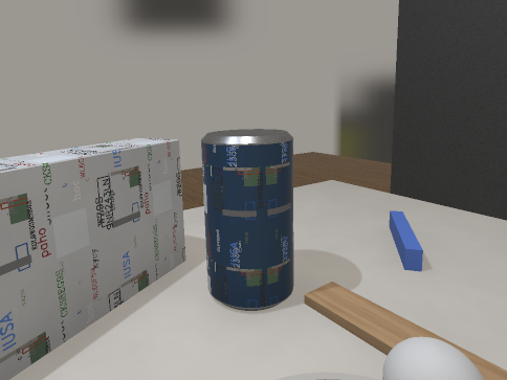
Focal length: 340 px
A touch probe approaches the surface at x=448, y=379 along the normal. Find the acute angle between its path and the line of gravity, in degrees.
roughly 37°
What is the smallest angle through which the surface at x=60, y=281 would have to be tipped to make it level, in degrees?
roughly 90°
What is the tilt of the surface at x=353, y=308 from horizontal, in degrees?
roughly 0°
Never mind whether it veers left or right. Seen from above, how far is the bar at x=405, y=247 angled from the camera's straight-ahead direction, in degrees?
roughly 14°
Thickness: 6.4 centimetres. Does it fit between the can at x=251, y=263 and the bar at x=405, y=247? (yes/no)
yes
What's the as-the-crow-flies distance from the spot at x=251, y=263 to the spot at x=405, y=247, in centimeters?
roughly 14.5 centimetres
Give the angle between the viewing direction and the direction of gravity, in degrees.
roughly 75°
